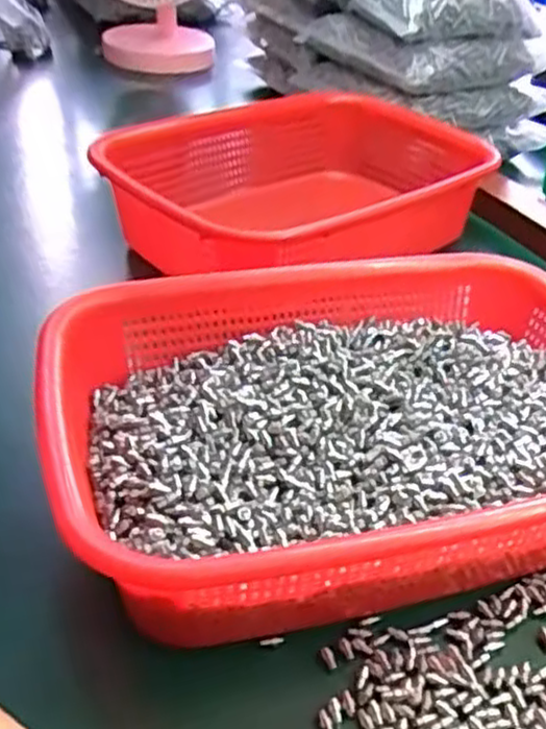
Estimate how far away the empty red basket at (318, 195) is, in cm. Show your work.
Edges: (111, 193), (500, 161)
Actual size ~ 31.0 cm
Size in pixels = sqrt((500 - 111)**2 + (193 - 161)**2) = 390 px
Focal length ~ 770 px
Distance from the camera = focal length * actual size / size in pixels = 770 * 31.0 / 390 = 61.2 cm
